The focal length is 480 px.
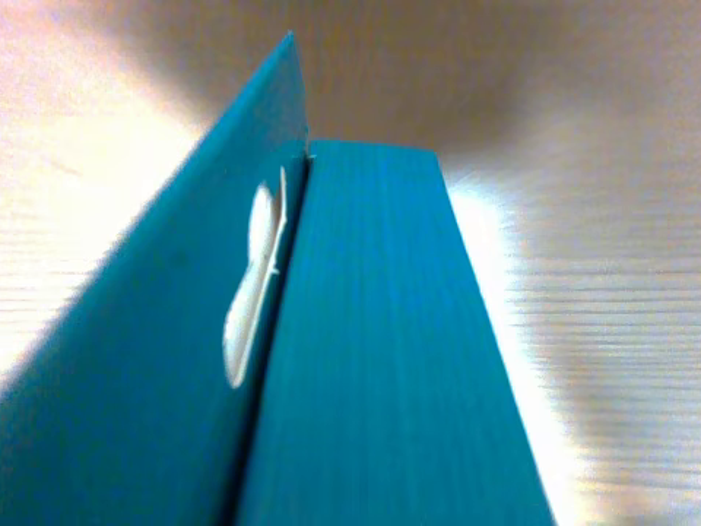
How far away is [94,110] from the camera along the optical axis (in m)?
0.119

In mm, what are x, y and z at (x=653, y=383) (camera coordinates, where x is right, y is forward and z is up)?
(103, 152, -41)

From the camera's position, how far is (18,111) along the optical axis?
0.121m

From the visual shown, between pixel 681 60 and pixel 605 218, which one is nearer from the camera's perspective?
pixel 681 60

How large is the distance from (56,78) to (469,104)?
0.318 feet

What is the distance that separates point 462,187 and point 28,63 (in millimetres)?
106

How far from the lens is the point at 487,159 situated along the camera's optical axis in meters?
0.117

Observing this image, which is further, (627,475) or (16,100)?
(627,475)

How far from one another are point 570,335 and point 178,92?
0.129 meters

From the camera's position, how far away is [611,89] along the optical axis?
0.347ft

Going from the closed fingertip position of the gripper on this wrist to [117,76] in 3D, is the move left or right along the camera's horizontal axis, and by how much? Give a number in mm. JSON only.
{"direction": "left", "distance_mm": 61}

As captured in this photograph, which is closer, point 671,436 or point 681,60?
point 681,60

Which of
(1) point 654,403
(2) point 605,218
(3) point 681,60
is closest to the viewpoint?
(3) point 681,60

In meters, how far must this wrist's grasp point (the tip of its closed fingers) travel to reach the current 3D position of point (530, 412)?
0.091

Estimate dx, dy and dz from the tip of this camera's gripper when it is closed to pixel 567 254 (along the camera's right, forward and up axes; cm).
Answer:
(5.4, 3.4, 3.6)

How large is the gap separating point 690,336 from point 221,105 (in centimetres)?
15.3

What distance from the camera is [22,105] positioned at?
120 mm

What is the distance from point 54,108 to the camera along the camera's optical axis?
0.120m

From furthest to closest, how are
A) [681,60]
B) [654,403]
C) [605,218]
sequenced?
[654,403]
[605,218]
[681,60]

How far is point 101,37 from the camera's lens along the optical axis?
11.0cm

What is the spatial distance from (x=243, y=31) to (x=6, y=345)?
129 millimetres

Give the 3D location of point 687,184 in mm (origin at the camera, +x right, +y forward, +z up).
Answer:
(88, 116, 20)

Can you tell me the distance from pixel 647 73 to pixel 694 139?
0.073 feet

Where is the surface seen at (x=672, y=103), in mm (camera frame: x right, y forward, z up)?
(77, 106, 38)

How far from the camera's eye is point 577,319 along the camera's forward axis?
0.140 m

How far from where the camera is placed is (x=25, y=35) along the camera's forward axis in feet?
0.365

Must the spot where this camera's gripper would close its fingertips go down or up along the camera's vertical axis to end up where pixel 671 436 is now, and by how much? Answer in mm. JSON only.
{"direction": "down", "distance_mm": 31}
